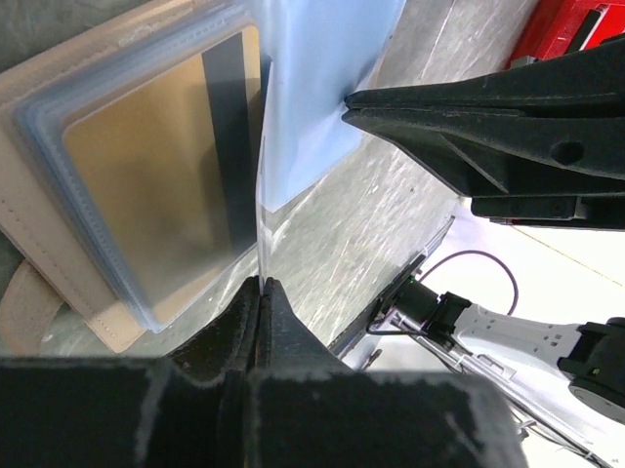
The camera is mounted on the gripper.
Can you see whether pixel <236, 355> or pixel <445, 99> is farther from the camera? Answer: pixel <445, 99>
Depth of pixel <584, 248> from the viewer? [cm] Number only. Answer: 83.7
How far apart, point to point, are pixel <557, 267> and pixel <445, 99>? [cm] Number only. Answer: 84.6
